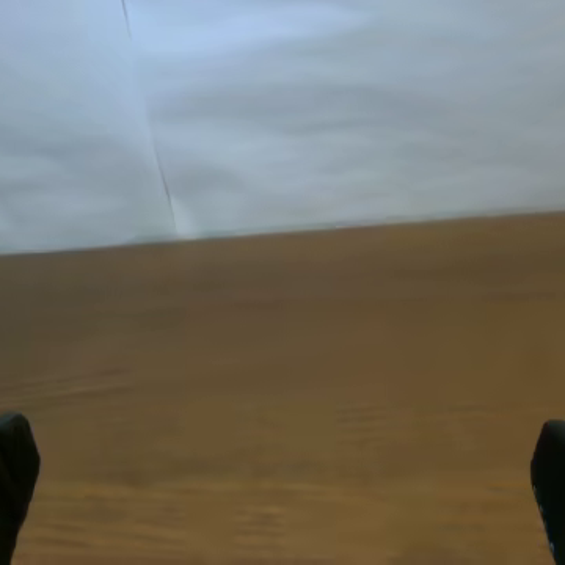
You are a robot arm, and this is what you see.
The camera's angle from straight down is 59 degrees.
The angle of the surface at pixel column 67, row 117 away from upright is 0 degrees.
